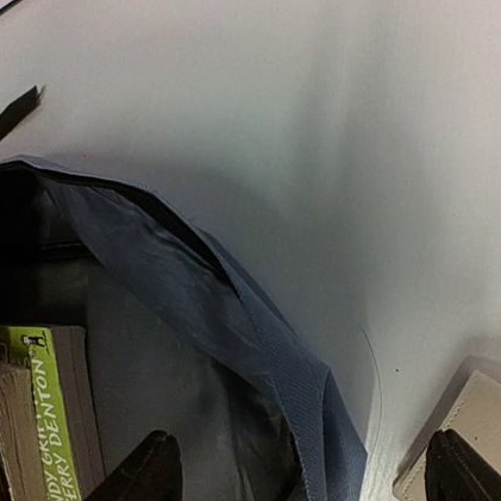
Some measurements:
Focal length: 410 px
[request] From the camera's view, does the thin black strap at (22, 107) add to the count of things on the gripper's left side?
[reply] yes
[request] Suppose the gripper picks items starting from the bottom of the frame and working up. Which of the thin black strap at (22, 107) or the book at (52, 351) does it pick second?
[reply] the thin black strap
